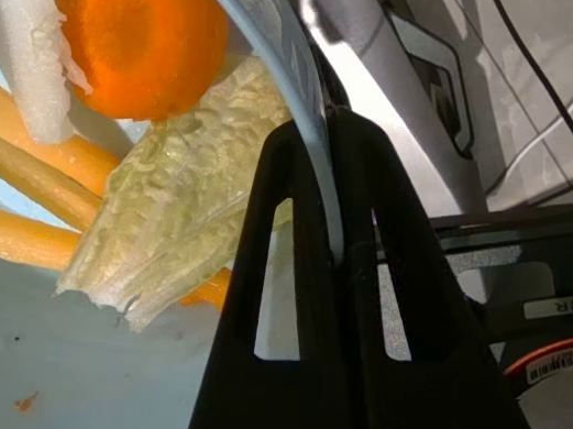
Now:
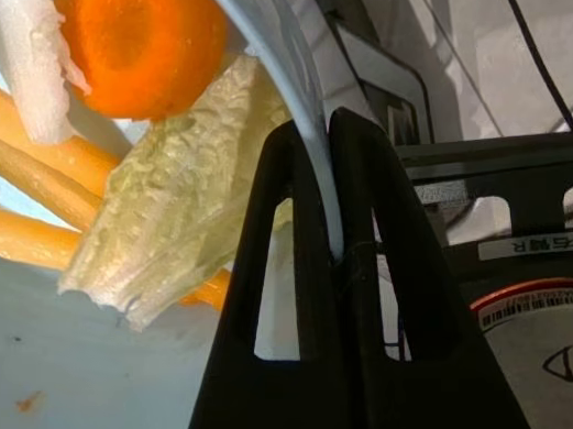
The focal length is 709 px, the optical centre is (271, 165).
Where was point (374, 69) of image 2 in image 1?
[420, 45]
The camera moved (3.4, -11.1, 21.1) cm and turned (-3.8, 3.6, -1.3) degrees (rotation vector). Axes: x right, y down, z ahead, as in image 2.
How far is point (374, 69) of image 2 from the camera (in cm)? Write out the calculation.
In image 1: (420, 45)
Lens distortion: small
Corrected for the turn = (420, 45) rotated by (3.8, -3.6, 1.3) degrees = (379, 1)
Disparity in y = 1 - 69 = -68 px
Pixels from centre = 1 - 165 = -164 px
Depth = (focal length * move down - pixels from centre * move ahead) / disparity = (709 * (-11.1) - (-164) * 21.1) / (-68) = (-7869.9 - (-3460.4)) / (-68) = -4409.5 / (-68) = 64.8 cm
